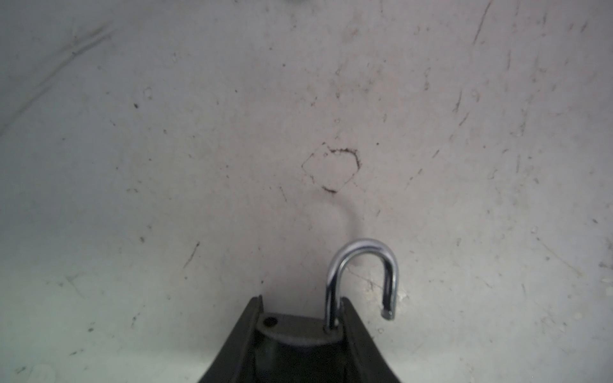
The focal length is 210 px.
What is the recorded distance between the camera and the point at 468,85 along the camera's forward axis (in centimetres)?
9.1

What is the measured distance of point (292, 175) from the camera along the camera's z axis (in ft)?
0.307

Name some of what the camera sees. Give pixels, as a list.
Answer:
- grey padlock (298, 328)

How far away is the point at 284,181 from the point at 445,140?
0.234 ft

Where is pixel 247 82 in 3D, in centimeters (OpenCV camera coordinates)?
(-2.2, -4.2, 9.1)

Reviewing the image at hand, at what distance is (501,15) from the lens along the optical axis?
89mm

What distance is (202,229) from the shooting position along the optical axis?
0.096m

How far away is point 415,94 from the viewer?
9.1 cm

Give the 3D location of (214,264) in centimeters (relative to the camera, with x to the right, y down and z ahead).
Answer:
(-3.9, 3.2, 9.7)

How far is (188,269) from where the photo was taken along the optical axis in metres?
0.097

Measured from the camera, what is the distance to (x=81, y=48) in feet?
0.293

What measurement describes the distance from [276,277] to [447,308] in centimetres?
8.0

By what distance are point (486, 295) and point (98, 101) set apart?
7.42 inches

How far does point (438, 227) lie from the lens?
9.6 cm

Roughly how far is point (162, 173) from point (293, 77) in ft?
0.223
